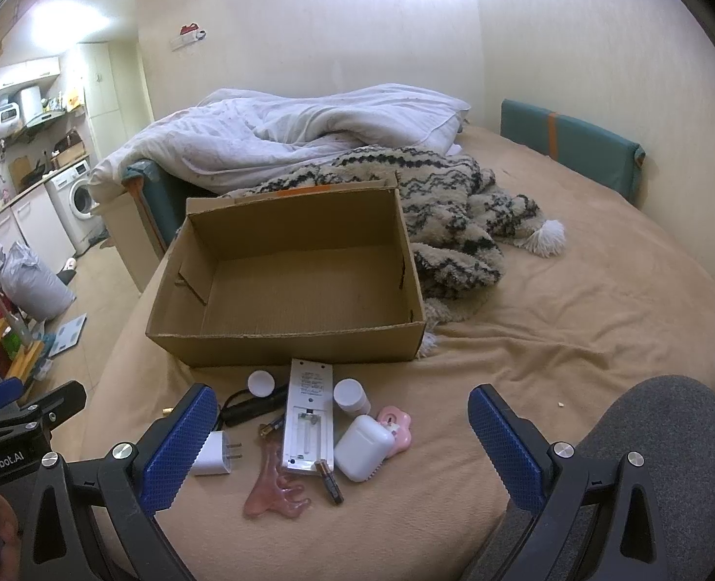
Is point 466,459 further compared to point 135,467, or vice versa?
point 466,459

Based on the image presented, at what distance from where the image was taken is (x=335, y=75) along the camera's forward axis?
1.448 meters

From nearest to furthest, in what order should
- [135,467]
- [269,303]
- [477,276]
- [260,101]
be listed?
[135,467]
[477,276]
[269,303]
[260,101]

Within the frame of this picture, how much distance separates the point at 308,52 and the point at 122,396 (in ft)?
6.110

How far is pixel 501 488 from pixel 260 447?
0.228 metres

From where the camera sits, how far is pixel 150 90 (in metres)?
1.255

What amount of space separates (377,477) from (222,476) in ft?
0.481

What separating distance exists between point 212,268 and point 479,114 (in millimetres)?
1972

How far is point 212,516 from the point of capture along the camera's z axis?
18.9 centimetres

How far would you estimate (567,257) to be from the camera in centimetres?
44.5

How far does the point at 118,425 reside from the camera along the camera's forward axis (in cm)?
25.4

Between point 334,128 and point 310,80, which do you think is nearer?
point 334,128

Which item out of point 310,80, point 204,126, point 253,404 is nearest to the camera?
point 253,404

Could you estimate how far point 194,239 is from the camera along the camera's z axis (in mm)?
368

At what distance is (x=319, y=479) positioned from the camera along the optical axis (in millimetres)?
225

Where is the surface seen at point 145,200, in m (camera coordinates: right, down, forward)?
(-0.493, -0.216, 0.551)

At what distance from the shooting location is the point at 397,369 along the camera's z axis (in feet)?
1.031

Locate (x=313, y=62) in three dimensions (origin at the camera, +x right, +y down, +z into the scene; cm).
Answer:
(-24.1, -134.9, 137.9)

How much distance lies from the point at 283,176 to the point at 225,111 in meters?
0.574

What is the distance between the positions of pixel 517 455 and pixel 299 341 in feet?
0.724

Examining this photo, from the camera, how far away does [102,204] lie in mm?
732

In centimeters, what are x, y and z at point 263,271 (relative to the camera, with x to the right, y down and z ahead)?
(-13.6, -2.8, 42.0)

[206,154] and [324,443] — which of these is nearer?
[324,443]
